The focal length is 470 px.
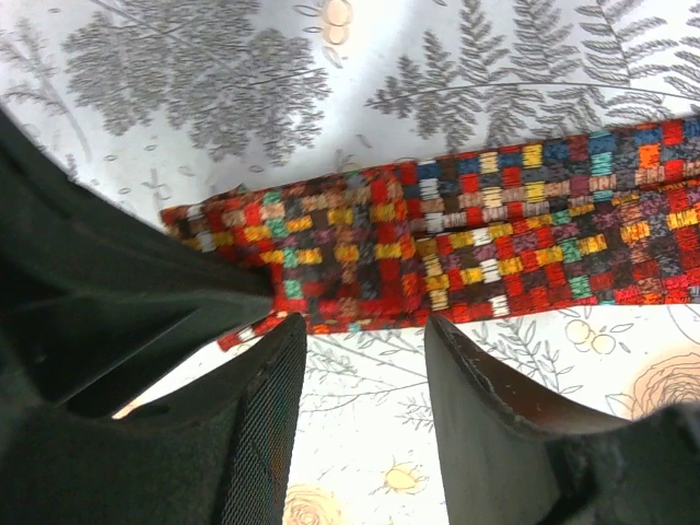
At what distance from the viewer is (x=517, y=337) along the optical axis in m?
0.182

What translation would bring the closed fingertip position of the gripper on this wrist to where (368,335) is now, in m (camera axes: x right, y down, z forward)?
(0.002, 0.010, 0.049)

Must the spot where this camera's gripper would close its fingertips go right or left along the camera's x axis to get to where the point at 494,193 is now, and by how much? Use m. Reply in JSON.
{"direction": "right", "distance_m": 0.047}

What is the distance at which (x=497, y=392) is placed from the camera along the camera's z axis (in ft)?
0.277

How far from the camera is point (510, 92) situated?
0.165m

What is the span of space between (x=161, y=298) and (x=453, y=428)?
3.19 inches

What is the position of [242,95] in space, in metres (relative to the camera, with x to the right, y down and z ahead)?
(-0.043, -0.067, 0.192)

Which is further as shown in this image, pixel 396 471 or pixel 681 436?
pixel 396 471

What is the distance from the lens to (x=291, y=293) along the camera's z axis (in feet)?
0.569

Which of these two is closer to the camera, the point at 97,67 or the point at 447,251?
the point at 447,251

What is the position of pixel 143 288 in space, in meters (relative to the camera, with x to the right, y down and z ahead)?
(-0.052, 0.007, 0.121)

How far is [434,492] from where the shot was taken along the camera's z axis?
0.205 m

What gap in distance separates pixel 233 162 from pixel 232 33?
0.163 ft

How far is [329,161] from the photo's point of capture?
188 millimetres

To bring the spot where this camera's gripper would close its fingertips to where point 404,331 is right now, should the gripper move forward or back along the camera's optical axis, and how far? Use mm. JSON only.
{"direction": "forward", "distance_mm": 45}

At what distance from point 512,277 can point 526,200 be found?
0.028 m

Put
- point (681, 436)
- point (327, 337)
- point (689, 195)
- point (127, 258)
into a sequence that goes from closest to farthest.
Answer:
point (681, 436), point (127, 258), point (689, 195), point (327, 337)

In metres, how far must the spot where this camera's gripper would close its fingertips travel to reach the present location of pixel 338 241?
0.031

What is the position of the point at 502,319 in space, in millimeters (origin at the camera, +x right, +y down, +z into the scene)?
(59, 22, 182)

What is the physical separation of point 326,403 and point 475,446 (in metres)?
0.141

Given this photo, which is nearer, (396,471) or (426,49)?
(426,49)

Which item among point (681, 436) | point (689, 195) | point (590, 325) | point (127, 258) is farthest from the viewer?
point (590, 325)

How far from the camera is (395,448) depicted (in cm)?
20.6

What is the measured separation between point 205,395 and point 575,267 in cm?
13.3

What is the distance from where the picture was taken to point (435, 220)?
177 mm

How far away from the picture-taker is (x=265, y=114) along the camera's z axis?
0.191 m

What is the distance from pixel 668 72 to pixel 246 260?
0.157m
